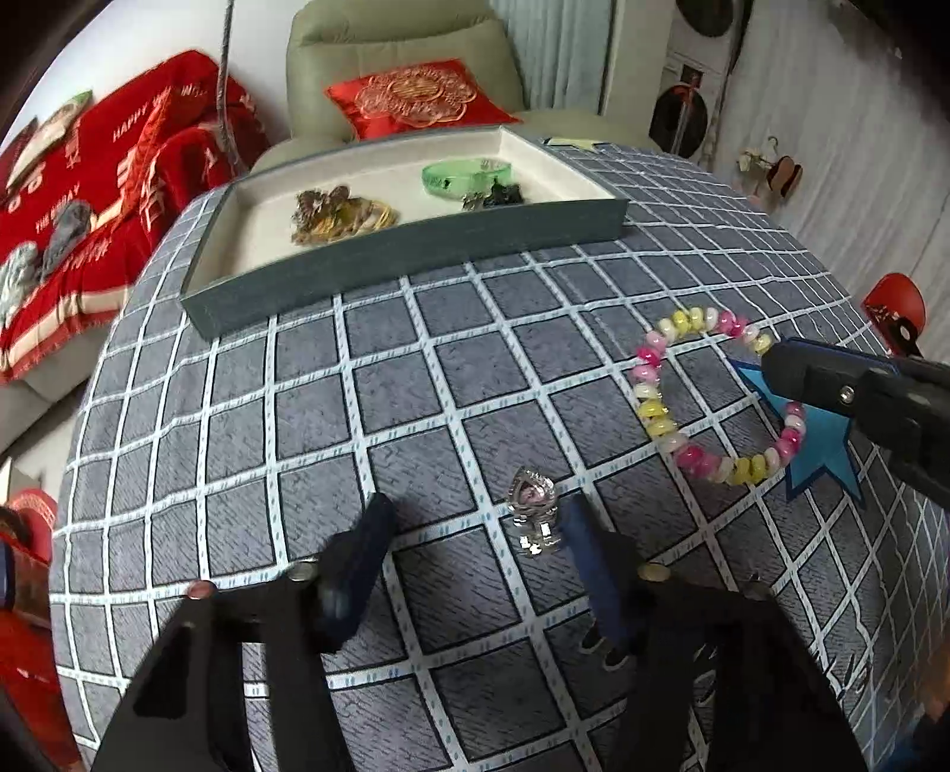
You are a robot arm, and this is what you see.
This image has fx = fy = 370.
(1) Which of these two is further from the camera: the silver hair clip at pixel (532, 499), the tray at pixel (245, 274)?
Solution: the tray
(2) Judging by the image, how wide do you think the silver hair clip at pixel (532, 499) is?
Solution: 1.6cm
